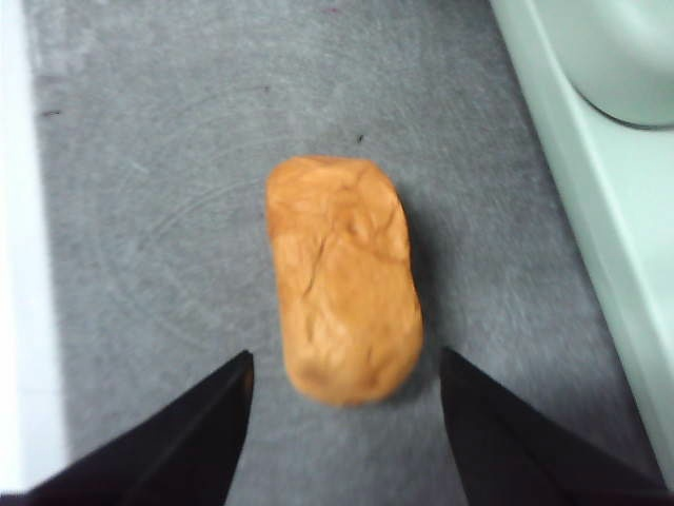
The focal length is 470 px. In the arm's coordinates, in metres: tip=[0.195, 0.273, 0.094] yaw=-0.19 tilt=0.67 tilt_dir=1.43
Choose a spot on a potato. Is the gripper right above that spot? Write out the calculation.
Potato: at (343, 276)
Where the gripper would land: (350, 370)
Gap right in the image: about -0.003 m
Gap up in the image: about 0.029 m
Image right, in the arm's axes = (cos(yaw), sin(yaw)) = (cos(-0.19), sin(-0.19)) = (0.982, -0.189)
Image up, in the arm's axes = (-sin(yaw), cos(yaw)) = (0.189, 0.982)
Move = gap right * image right + gap up * image up = -0.003 * (0.982, -0.189) + 0.029 * (0.189, 0.982) = (0.003, 0.029) m
Goal = tip + move = (0.195, 0.273) + (0.003, 0.029) = (0.198, 0.302) m
Distance to move = sqrt(0.003^2 + 0.029^2) = 0.029 m
Lined up (within 0.02 m)? 0.029 >= 0.02, so no
